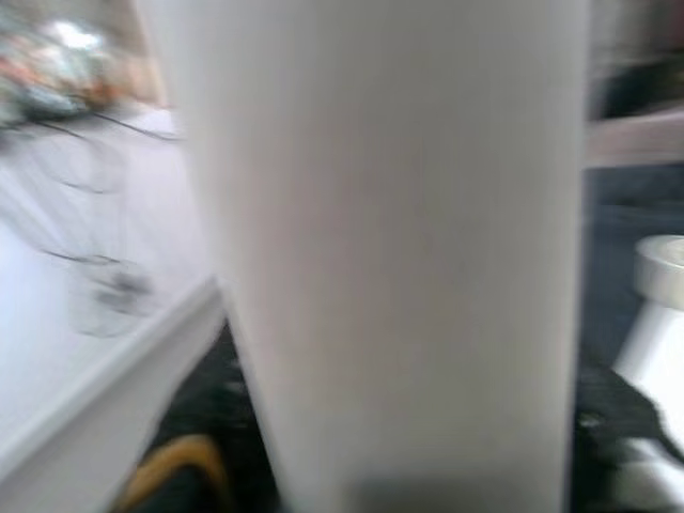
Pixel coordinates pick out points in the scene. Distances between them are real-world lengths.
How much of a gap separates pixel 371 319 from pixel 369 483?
0.075 ft

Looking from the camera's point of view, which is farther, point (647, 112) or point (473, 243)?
point (647, 112)

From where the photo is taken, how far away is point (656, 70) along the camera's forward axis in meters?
0.853

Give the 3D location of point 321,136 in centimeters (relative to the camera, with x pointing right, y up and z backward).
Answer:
(-0.3, 1.2, -4.7)

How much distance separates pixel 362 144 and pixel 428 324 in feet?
0.077

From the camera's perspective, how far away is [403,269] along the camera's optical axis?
51 mm

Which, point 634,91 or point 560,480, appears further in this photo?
point 634,91

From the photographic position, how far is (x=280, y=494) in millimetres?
62

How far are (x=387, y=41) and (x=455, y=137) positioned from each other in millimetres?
12

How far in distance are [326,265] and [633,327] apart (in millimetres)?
292

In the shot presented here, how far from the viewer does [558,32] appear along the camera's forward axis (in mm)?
43

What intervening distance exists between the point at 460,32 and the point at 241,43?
0.073 ft

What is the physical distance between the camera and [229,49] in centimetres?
4.6

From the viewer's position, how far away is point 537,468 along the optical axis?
5.8cm

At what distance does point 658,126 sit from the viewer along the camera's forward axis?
0.824m

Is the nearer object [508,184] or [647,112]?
[508,184]

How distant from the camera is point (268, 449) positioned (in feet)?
0.198

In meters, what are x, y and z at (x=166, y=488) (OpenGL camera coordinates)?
(-0.024, -0.032, -0.056)

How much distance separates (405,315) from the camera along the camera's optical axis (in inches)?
2.11

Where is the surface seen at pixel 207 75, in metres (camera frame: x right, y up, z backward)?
(-0.015, 0.019, -0.048)

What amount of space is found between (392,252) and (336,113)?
17 mm
